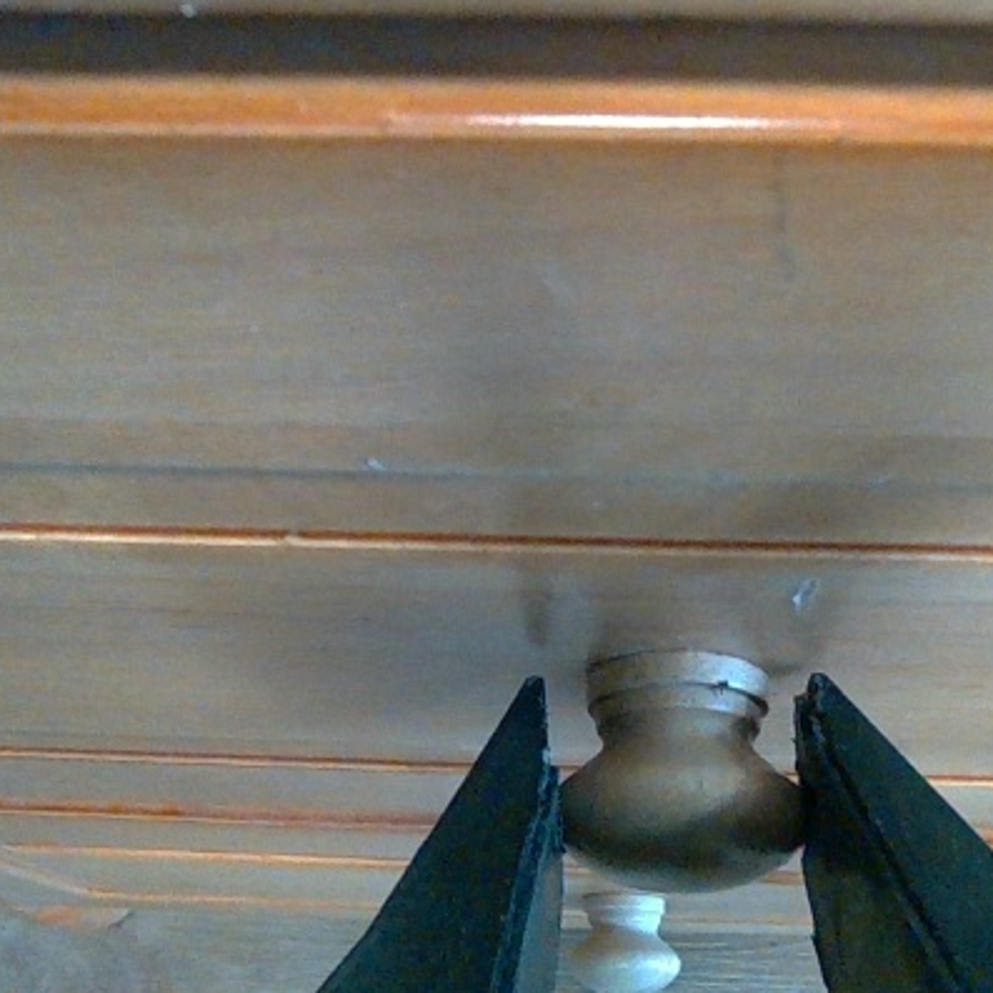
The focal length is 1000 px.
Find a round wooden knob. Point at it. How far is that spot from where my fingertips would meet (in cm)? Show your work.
Where the fingertips would meet: pixel (648, 711), depth ≈ 10.0 cm
Round wooden knob: pixel (621, 961), depth ≈ 21.2 cm
Forward = object depth − fingertip depth = 21.2 − 10.0 = 11.2 cm
Right of the fingertips ≈ 0.3 cm
Down from the fingertips ≈ 7.9 cm
Total distance = √(forward² + right² + down²) = √(11.2² + 0.3² + 7.9²) = 13.7 cm
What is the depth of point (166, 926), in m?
0.382
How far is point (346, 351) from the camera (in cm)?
5.6
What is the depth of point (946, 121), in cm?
4.3
